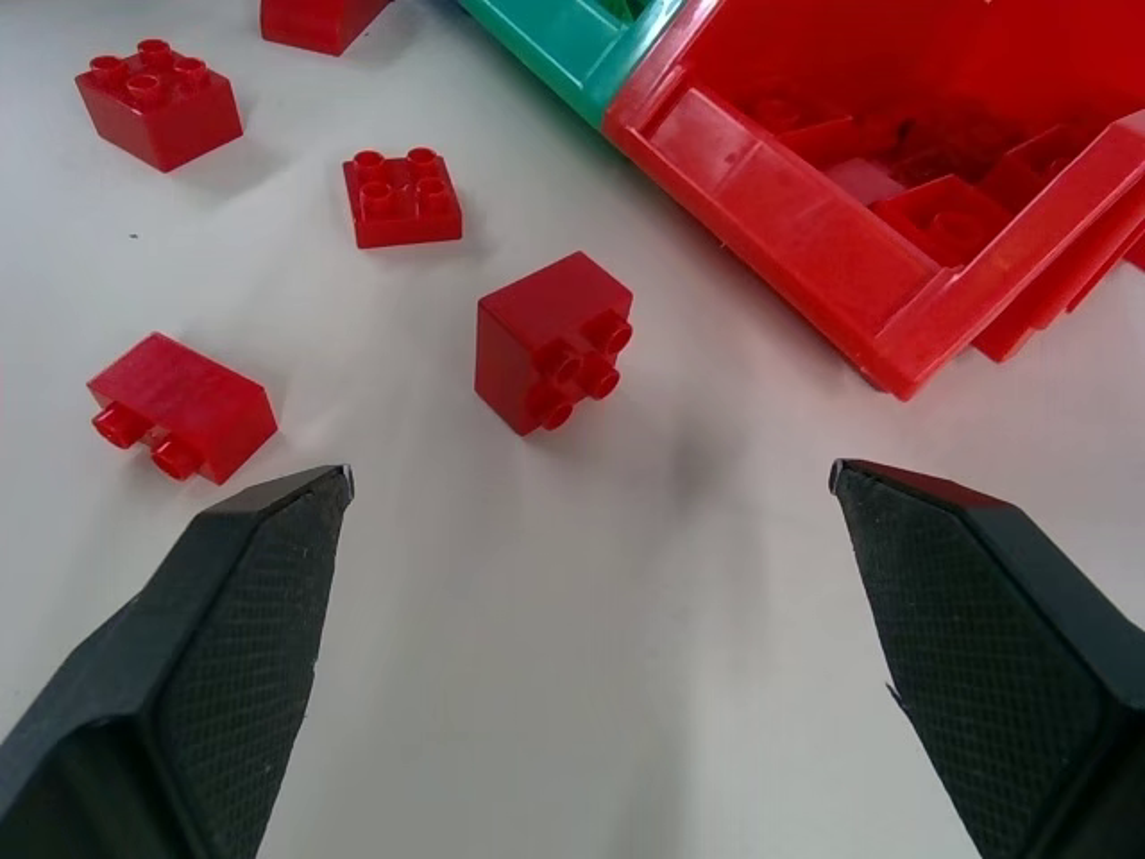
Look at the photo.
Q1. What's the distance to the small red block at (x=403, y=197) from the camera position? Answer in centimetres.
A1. 21.9 cm

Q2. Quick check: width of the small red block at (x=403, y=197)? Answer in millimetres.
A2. 32 mm

